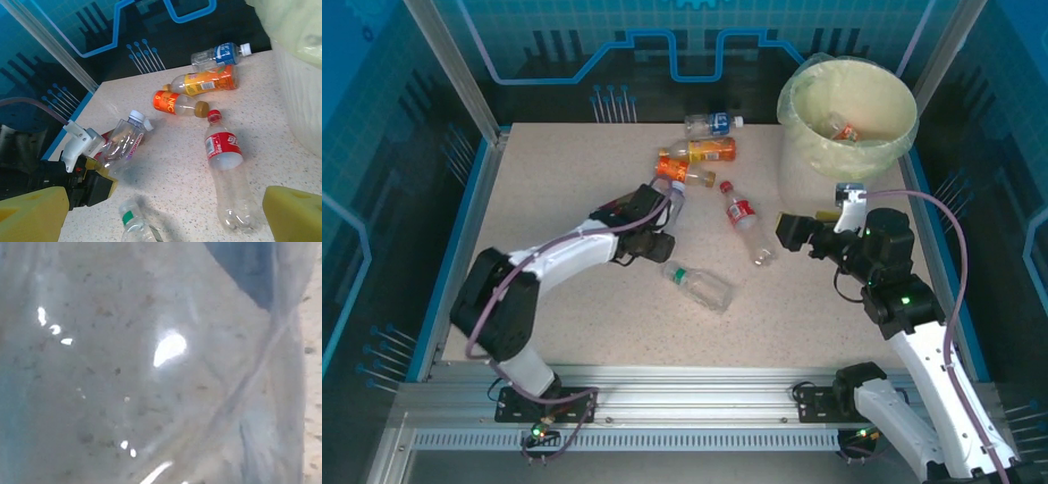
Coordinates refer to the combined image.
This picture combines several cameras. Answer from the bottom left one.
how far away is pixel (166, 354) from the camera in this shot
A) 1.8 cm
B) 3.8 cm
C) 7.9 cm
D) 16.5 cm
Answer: D
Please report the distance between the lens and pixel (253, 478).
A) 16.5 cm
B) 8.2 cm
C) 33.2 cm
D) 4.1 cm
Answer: A
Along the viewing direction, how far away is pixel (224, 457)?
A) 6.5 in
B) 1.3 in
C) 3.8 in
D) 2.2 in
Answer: A
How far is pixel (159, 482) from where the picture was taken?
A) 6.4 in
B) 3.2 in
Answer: A
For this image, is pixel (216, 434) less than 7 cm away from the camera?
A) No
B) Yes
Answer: A
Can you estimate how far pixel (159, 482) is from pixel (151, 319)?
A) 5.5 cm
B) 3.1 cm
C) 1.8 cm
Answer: A
